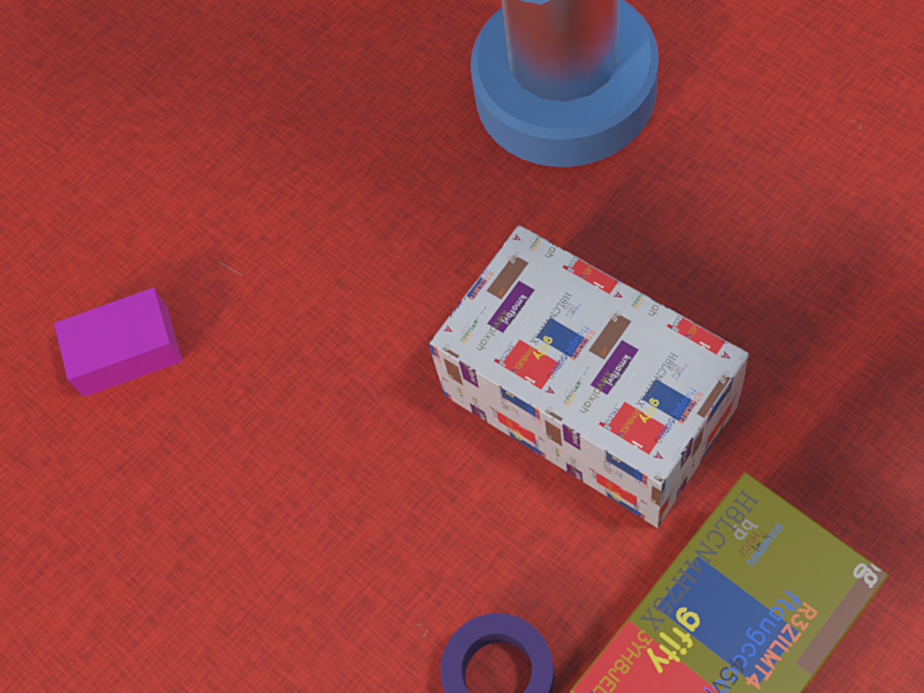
Prompt: How far away does the block at (117, 342) sit from the point where this was shot in inches?
Response: 27.0 inches

Prompt: Give me the depth of the box at (589, 373). In inches, please.
Response: 23.9 inches

Prompt: How far off is the surface at (501, 627) from whoever took this picture in inches?
Response: 24.0 inches

Prompt: Could you check which is nearer to the camera, the surface at (612, 474) or the surface at (760, 49)?
Response: the surface at (612, 474)

